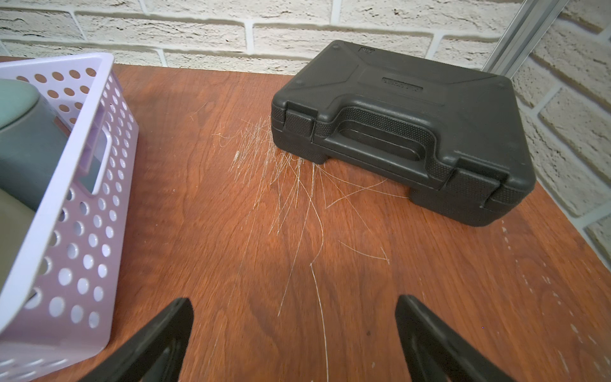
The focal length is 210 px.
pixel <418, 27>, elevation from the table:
6cm
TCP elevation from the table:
6cm
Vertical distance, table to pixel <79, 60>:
8cm
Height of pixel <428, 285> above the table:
0cm
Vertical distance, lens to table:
17cm
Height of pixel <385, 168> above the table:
3cm
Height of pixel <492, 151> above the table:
6cm
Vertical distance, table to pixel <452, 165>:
5cm
